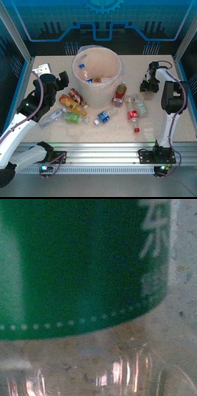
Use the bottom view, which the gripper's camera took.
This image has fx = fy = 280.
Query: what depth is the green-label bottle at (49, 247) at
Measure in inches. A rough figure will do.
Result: 3 in
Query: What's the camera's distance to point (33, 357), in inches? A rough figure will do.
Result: 4 in
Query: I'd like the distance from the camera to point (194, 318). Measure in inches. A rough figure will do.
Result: 3 in
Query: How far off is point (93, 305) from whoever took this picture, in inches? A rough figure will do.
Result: 3 in
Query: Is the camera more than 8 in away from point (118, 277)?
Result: No
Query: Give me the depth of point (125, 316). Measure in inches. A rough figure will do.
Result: 3 in
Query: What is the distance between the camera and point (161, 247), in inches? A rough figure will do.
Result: 3 in
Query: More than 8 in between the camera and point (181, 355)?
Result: No
